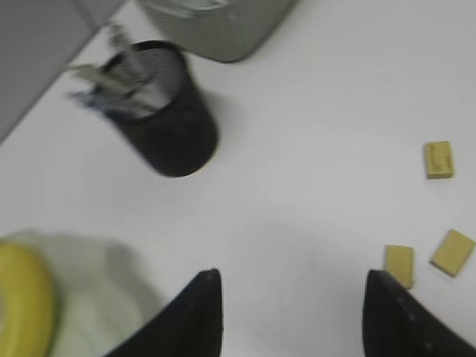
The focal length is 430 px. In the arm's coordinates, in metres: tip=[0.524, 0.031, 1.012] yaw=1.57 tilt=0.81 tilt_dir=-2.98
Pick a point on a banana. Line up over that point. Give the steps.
Banana: at (28, 298)
Spot straight below the gripper: (333, 353)
Gap right in the image ≈ -0.236 m
Gap up in the image ≈ 0.038 m
Image right, in the arm's axes = (cos(yaw), sin(yaw)) = (cos(1.57), sin(1.57)) = (0.001, 1.000)
Image up, in the arm's axes = (-sin(yaw), cos(yaw)) = (-1.000, 0.001)
Move = gap right * image right + gap up * image up = -0.236 * (0.001, 1.000) + 0.038 * (-1.000, 0.001) = (-0.038, -0.236) m
Target = tip + move = (0.524, 0.031) + (-0.038, -0.236) = (0.486, -0.205) m
Distance to move = sqrt((-0.038)^2 + (-0.236)^2) = 0.239 m
Lined up before moving (within 0.02 m)? 0.239 >= 0.02, so no
